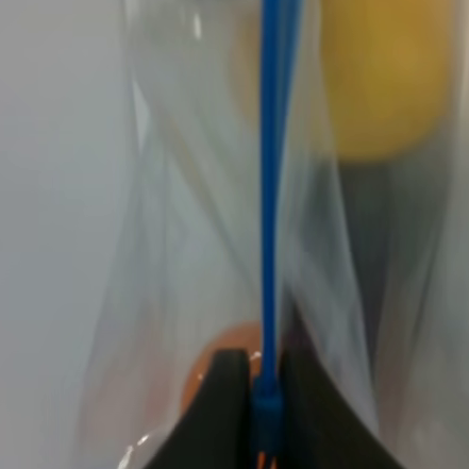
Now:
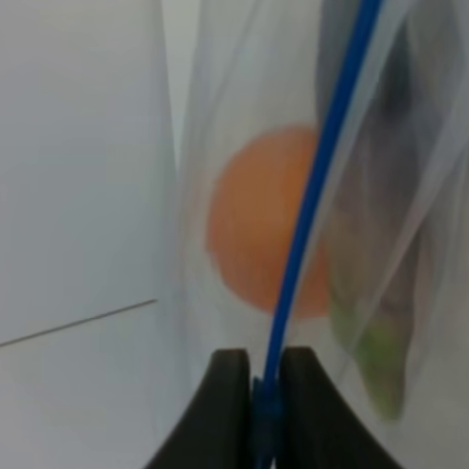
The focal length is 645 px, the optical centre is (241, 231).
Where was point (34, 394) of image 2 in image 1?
out of view
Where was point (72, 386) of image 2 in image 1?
out of view
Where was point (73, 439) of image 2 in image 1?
out of view
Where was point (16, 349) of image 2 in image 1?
out of view
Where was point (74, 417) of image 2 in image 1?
out of view
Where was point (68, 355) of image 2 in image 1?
out of view
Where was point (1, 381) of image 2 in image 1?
out of view
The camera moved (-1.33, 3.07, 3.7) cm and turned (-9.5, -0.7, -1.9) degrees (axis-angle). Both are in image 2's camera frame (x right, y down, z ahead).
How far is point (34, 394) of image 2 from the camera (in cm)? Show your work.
Same point in image 1: out of view, so can't triangulate
Depth ≈ 50.8 cm
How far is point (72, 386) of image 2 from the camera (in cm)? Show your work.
Same point in image 1: out of view, so can't triangulate
Depth ≈ 51.7 cm
